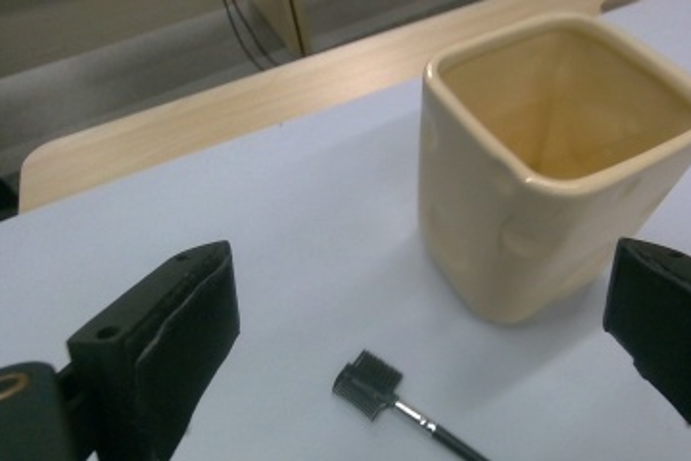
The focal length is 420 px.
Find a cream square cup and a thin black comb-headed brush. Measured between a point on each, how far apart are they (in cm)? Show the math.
Cream square cup: at (571, 123), depth: about 19.8 cm
Thin black comb-headed brush: at (367, 381), depth: about 19.5 cm
Difference in the image plane: about 15.6 cm
Depth difference = 19.8 - 19.5 = 0.3 cm
Distance = sqrt(difference in the image plane^2 + depth difference^2) = sqrt(15.6^2 + 0.3^2) = 15.6 cm
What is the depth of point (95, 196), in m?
0.273
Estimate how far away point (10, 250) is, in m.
0.254
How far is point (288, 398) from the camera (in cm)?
19.6
